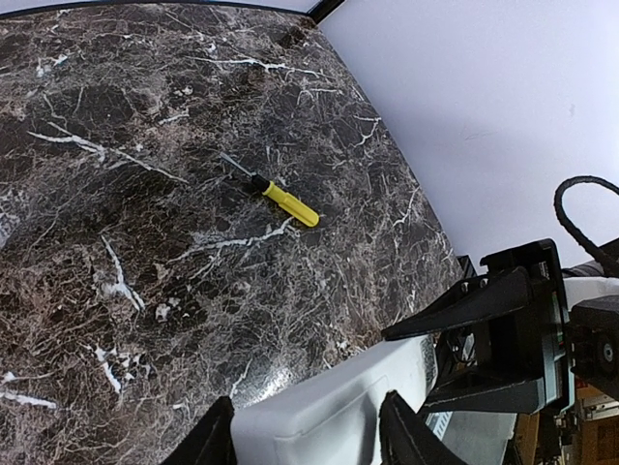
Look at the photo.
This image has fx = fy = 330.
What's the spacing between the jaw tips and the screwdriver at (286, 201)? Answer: Estimated at 12.2 inches.
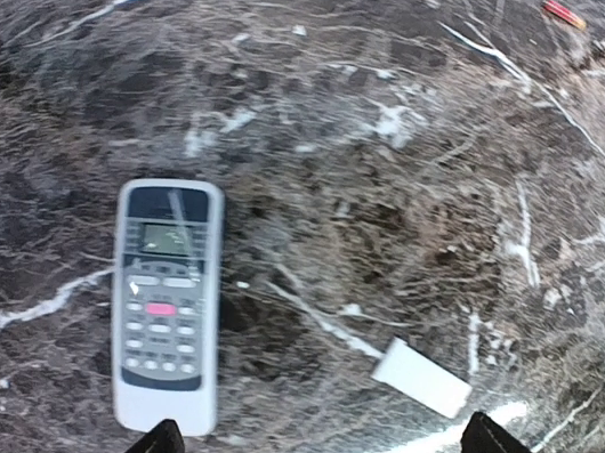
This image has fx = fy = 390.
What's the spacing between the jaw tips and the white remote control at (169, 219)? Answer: Estimated at 5.3 inches.
